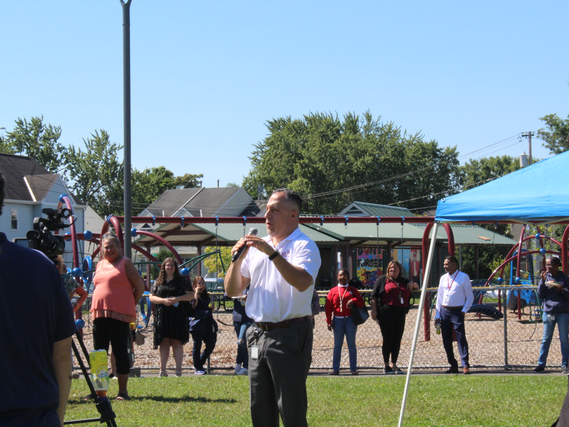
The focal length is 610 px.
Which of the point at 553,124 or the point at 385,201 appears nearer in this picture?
the point at 553,124

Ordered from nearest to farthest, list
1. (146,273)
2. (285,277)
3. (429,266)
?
(285,277), (429,266), (146,273)

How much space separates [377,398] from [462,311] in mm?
3161

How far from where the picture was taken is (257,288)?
4118 millimetres

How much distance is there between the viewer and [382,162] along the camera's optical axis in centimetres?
6457

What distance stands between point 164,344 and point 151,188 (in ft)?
221

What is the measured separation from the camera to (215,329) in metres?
10.1

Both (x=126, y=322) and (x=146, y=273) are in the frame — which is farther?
(x=146, y=273)

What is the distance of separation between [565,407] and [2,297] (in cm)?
496

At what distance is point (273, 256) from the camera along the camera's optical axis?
372cm

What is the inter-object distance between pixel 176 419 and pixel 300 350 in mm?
2694

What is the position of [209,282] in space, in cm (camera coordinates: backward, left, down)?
(-2796, 347, 318)

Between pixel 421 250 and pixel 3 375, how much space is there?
3560cm

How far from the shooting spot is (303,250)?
405 cm

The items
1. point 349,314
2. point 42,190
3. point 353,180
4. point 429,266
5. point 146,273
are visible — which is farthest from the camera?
point 353,180

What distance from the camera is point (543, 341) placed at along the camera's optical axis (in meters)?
9.73

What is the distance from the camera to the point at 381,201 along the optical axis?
6526 cm

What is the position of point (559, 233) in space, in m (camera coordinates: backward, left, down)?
(-40.55, -18.18, 1.32)

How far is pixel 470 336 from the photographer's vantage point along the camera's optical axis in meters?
15.1

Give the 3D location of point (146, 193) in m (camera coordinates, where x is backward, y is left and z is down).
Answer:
(-73.77, 16.79, -2.41)

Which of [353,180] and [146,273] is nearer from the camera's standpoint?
[146,273]

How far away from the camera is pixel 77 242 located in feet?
56.1

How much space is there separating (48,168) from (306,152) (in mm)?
30724
